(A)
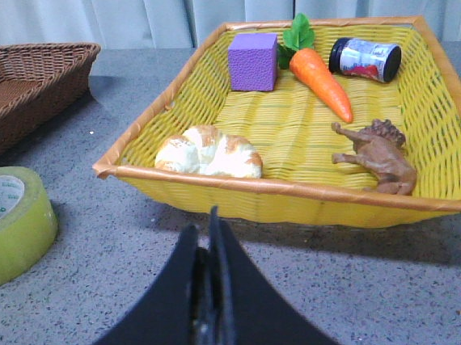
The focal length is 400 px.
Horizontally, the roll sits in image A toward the left.
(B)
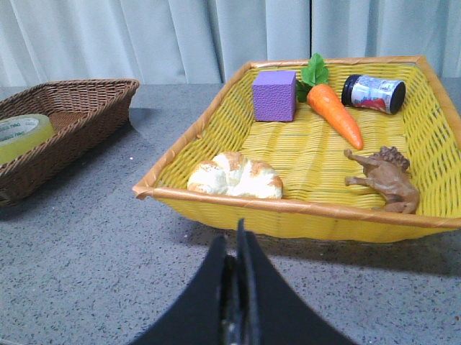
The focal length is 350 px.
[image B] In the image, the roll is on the left.
